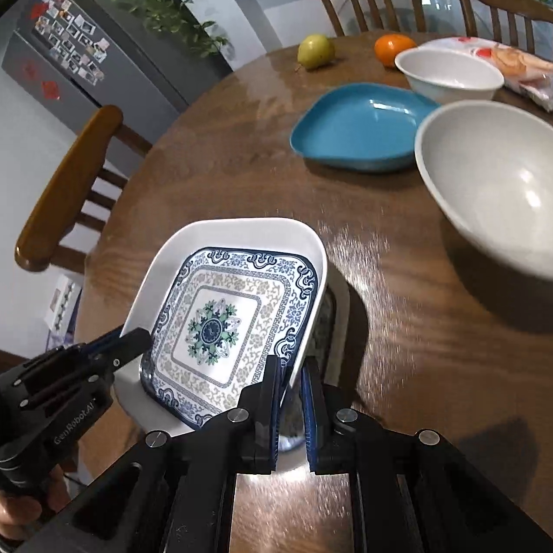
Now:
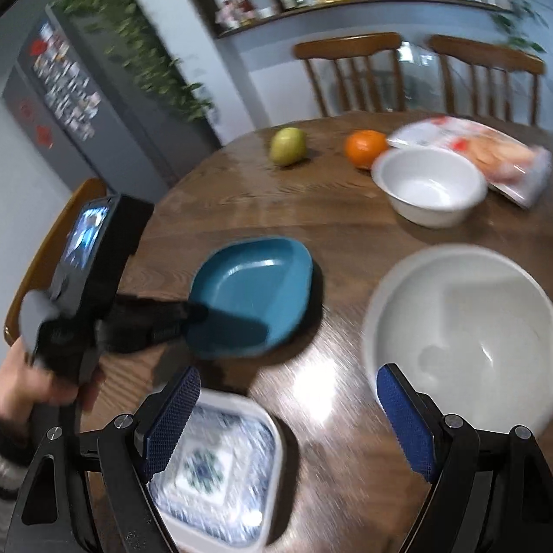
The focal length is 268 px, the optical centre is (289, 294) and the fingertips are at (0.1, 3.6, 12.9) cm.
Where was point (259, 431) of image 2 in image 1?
[300, 273]
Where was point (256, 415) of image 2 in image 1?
[299, 252]
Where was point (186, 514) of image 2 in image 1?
[177, 397]
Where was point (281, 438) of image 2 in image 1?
[329, 281]
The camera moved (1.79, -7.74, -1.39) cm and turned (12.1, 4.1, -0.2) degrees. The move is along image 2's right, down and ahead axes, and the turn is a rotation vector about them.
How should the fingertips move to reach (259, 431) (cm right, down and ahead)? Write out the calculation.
Same point in image 1: (300, 273)
Lens distortion: too large to triangulate
Estimated depth ≈ 19.8 cm
Right of the camera ≈ -2.4 cm
Down from the camera ≈ 11.2 cm
Offset = (right, down, depth) − fingertips = (-2.4, 11.2, 19.8) − (0.1, 3.6, 12.9) = (-2.5, 7.6, 6.9) cm
Between the fingers? no
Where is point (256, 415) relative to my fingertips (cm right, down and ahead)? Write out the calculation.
Same point in image 1: (299, 252)
Lens distortion: too large to triangulate
Estimated depth ≈ 19.9 cm
Right of the camera ≈ -2.7 cm
Down from the camera ≈ 9.7 cm
Offset = (right, down, depth) − fingertips = (-2.7, 9.7, 19.9) − (0.1, 3.6, 12.9) = (-2.8, 6.1, 7.0) cm
Between the fingers? no
